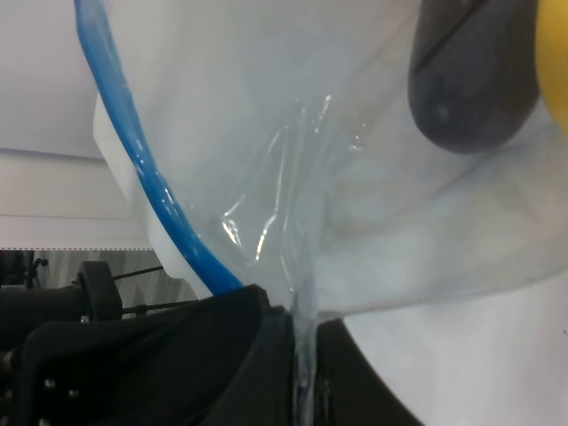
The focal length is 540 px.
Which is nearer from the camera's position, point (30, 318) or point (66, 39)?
point (30, 318)

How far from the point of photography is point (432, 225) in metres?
0.25

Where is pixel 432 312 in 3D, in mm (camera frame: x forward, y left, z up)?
(255, -69, -47)

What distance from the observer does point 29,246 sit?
1.19 metres

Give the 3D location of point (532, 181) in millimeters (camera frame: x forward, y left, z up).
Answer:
(218, -98, 13)

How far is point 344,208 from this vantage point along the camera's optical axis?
0.948 ft

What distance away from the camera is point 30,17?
732 mm

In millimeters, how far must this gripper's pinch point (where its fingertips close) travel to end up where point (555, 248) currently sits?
136

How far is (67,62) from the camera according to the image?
2.631 feet

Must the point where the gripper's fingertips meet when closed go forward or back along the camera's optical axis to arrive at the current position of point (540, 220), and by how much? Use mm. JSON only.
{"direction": "forward", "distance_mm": 95}

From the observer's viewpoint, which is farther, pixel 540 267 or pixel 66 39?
pixel 66 39

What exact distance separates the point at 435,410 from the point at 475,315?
0.170 ft

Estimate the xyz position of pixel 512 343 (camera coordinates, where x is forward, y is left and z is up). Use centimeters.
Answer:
(22.2, -9.2, -5.3)

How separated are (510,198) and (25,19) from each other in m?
0.72

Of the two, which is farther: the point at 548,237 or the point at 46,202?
the point at 46,202

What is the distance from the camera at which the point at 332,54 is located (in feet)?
0.99

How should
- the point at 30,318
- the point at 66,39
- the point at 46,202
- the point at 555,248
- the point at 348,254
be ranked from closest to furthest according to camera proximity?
the point at 555,248 → the point at 348,254 → the point at 30,318 → the point at 66,39 → the point at 46,202

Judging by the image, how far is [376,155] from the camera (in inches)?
10.99

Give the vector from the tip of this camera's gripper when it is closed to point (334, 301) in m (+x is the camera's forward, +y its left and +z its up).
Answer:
(0.172, -0.023, -0.017)

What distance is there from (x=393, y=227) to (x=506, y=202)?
0.188 feet

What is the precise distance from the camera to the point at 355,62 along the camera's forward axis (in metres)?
0.29

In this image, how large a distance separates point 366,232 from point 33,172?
3.120ft

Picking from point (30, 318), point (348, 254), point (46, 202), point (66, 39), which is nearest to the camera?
point (348, 254)

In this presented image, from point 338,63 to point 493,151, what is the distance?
0.11 metres

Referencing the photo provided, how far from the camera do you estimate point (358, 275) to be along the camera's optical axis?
0.926 feet

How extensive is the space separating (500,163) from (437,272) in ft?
0.18

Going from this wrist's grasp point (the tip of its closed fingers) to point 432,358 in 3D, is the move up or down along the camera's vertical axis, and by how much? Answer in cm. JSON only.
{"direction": "down", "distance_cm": 3.8}
